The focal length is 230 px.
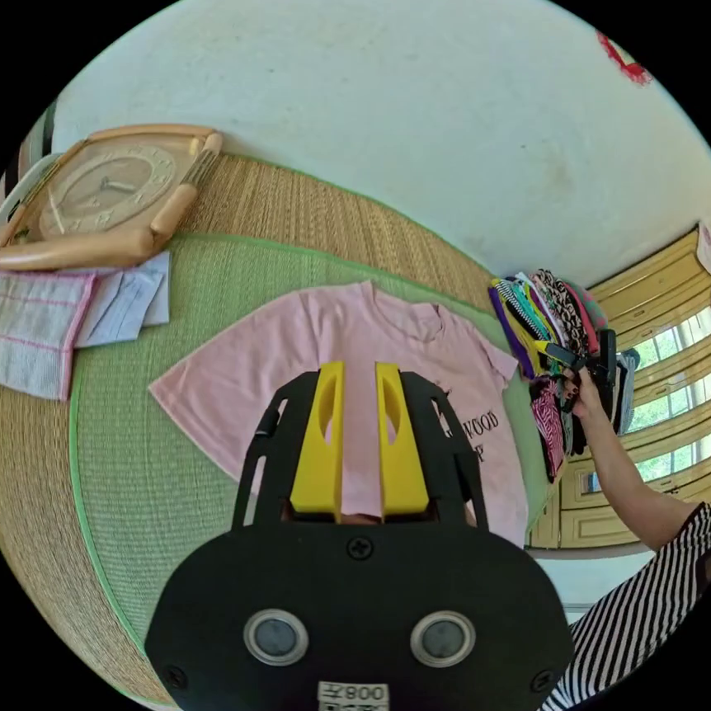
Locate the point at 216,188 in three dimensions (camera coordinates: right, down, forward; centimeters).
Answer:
(-30.5, -37.5, 38.4)

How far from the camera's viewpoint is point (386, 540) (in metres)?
0.04

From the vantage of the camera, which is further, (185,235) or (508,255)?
(508,255)

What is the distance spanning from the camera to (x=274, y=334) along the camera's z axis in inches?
13.99

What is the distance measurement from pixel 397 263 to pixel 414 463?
622 mm

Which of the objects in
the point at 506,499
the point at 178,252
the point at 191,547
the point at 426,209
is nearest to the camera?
the point at 191,547

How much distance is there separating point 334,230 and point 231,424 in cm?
48.0

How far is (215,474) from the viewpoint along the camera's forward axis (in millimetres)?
241

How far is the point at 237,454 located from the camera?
0.27m

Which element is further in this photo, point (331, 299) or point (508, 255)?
point (508, 255)

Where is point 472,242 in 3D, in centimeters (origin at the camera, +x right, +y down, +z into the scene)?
(51.2, -50.8, 89.1)

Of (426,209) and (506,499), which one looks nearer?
(506,499)

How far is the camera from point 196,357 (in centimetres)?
28.0

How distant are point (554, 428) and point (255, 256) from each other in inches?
57.31

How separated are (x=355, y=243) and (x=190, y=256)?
0.38 metres

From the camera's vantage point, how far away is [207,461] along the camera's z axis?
0.794 ft

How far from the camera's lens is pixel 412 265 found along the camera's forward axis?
2.133 ft

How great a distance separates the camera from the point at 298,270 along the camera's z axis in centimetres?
42.5

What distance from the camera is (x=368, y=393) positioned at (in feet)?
1.35

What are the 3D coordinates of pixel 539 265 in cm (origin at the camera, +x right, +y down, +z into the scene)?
(102.5, -53.0, 100.2)

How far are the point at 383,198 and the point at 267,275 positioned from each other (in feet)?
1.79

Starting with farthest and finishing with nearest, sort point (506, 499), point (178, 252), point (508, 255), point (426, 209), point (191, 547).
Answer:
1. point (508, 255)
2. point (426, 209)
3. point (506, 499)
4. point (178, 252)
5. point (191, 547)

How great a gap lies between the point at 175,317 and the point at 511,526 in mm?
994
